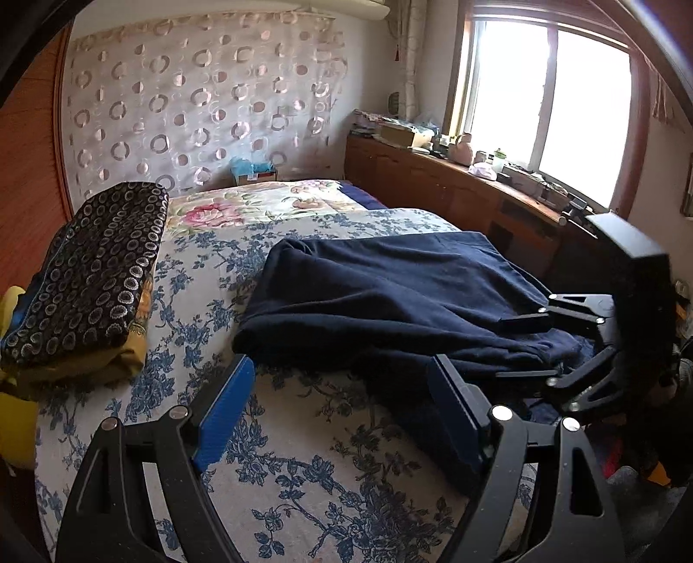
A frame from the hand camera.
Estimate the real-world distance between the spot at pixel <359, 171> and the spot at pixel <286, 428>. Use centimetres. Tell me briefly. Approximately 224 cm.
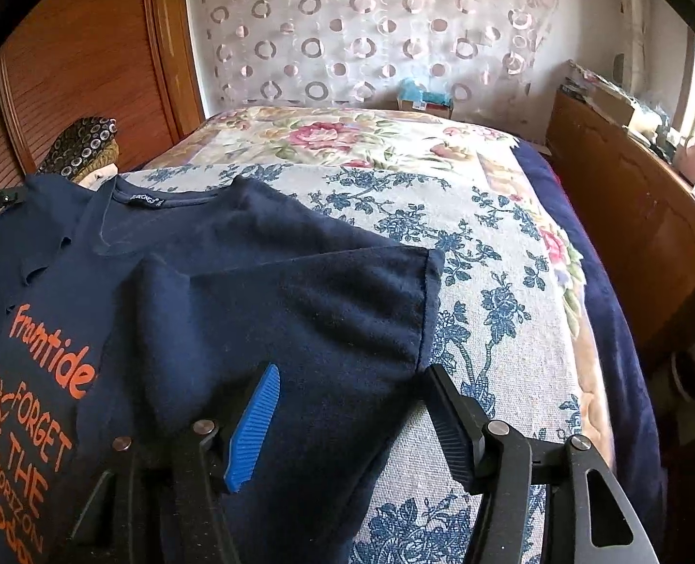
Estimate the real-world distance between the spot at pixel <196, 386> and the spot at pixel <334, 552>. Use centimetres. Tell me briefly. Approximately 9 cm.
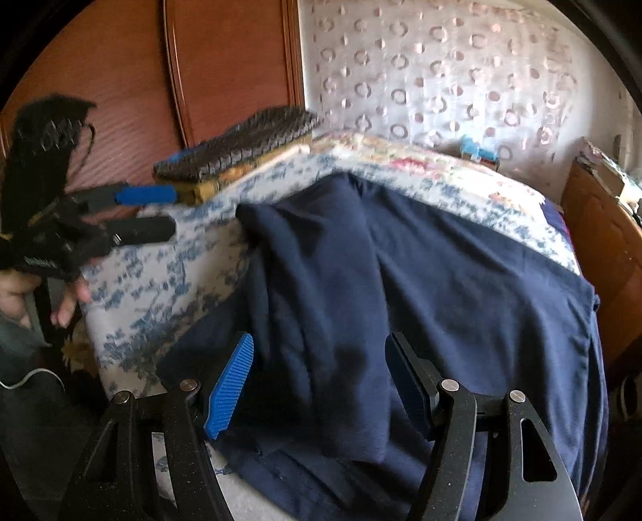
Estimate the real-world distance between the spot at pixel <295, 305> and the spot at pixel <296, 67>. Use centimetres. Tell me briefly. Approximately 140 cm.
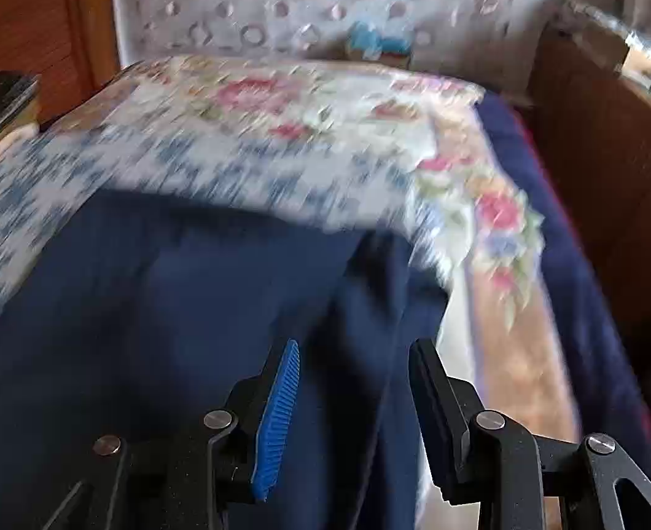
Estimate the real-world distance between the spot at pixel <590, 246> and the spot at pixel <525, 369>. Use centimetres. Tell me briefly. Approximately 114 cm.
